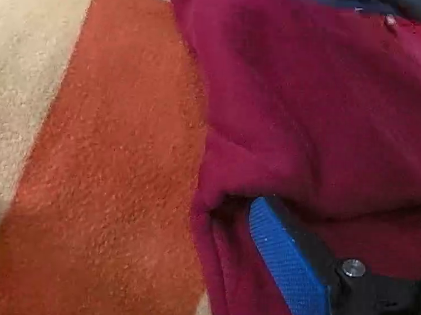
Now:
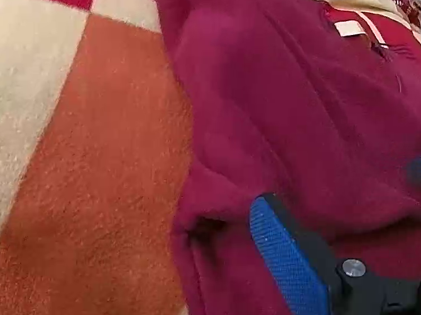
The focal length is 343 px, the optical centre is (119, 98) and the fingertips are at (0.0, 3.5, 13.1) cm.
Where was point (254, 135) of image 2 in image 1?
[275, 107]
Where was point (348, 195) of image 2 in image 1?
[369, 173]
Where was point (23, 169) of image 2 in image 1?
[28, 149]
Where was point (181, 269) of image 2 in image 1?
[202, 253]
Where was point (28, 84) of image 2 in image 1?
[33, 54]
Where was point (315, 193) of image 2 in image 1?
[337, 170]
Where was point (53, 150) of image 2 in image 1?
[61, 127]
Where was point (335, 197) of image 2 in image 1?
[356, 174]
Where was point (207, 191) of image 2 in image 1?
[231, 166]
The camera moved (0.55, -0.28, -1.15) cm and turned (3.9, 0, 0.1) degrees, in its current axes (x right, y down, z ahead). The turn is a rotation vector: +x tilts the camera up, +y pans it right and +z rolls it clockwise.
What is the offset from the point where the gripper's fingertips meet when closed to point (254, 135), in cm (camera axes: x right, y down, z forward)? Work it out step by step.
Same point in image 1: (275, 107)
Lens distortion: too large to triangulate
Estimated depth ~ 14.6 cm
Right of the camera ~ 6.1 cm
Down from the camera ~ 1.7 cm
Offset = (right, down, depth) - fingertips = (6.1, 1.7, 14.6) - (0.0, 3.5, 13.1) = (6.1, -1.8, 1.5) cm
Between the fingers? no
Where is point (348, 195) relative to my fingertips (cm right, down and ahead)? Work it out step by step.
Same point in image 1: (369, 173)
Lens distortion: too large to triangulate
Estimated depth ~ 14.4 cm
Right of the camera ~ 11.9 cm
Down from the camera ~ 5.1 cm
Offset = (right, down, depth) - fingertips = (11.9, 5.1, 14.4) - (0.0, 3.5, 13.1) = (11.9, 1.6, 1.3) cm
Between the fingers? no
